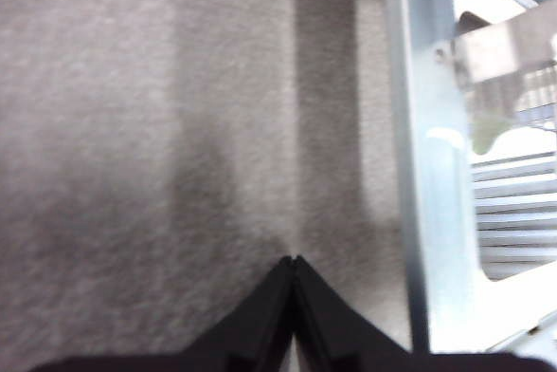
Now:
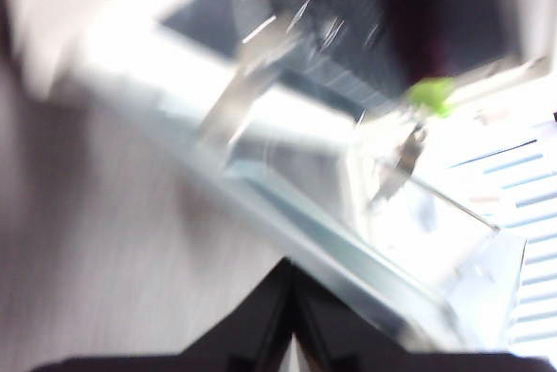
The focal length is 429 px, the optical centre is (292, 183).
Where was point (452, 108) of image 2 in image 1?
out of view
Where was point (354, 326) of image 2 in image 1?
on the gripper
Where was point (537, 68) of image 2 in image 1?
out of view
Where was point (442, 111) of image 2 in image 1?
out of view
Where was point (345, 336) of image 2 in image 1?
on the gripper
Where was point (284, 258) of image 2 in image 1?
on the gripper
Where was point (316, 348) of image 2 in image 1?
on the gripper
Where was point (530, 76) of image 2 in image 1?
out of view
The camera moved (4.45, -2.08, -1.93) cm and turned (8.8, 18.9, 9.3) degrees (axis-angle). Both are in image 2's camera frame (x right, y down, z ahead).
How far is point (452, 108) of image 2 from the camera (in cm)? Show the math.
Same point in image 1: out of view, so can't triangulate
Depth ≈ 38.0 cm
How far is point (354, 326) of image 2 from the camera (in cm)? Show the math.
Same point in image 1: it moves with the camera, so can't triangulate
Depth ≈ 8.8 cm
